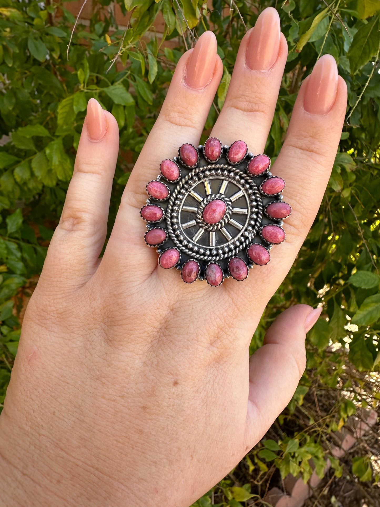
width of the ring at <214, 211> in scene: 4 centimeters
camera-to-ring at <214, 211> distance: 16 centimeters
